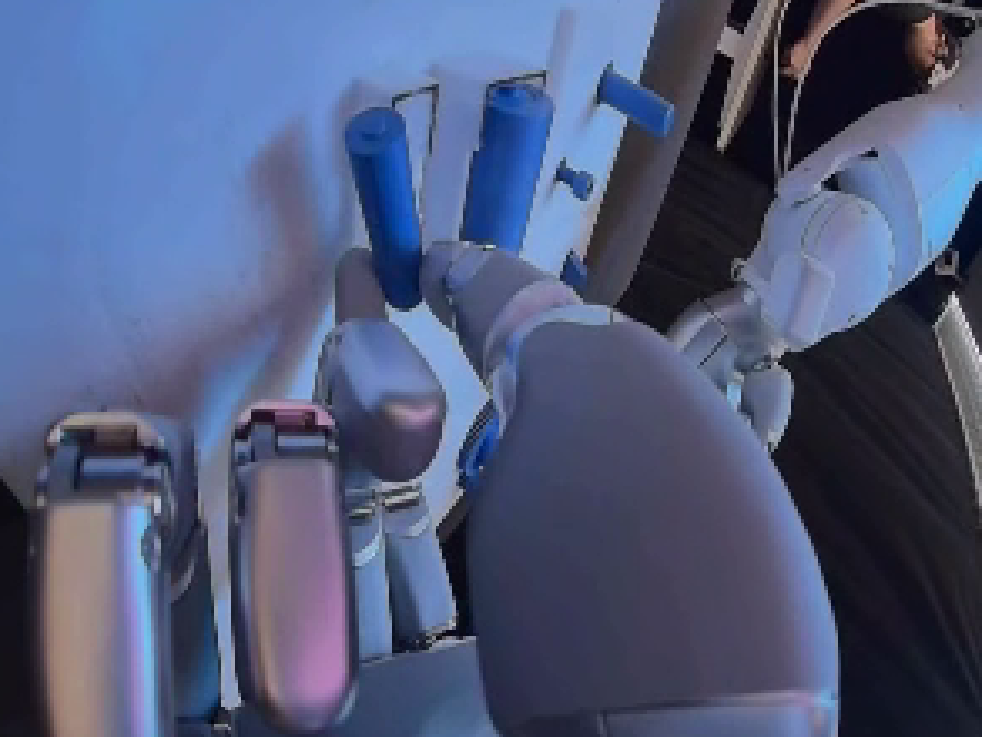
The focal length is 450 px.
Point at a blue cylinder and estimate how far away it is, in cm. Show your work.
Location: (504, 175)
Endpoints: (472, 157), (538, 173)
Size in pixels = sqrt((538 - 472)^2 + (173 - 157)^2) = 68 px
Real size: about 2.3 cm
Depth = focal length * real size / size in pixels = 450 * 2.3 / 68 = 15.2 cm
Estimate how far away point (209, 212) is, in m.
0.09
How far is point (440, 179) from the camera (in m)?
0.14
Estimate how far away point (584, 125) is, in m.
0.24
